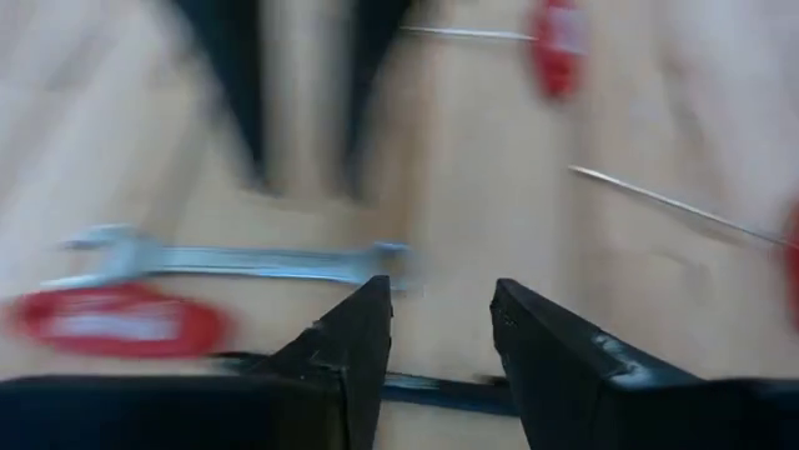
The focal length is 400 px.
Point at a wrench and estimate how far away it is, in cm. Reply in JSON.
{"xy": [140, 256], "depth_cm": 16.9}
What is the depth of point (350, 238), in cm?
17.9
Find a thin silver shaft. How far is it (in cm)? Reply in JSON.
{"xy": [592, 174], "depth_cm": 20.2}
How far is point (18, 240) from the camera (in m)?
0.168
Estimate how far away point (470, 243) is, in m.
0.182
